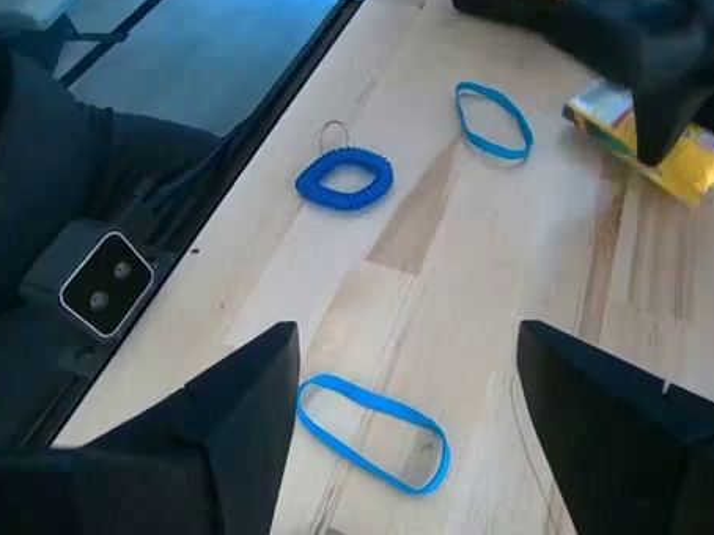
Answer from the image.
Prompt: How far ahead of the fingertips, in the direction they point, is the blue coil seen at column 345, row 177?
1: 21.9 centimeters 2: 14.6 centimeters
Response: 1: 21.9 centimeters

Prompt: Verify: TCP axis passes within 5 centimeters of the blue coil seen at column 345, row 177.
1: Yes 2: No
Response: 1: Yes

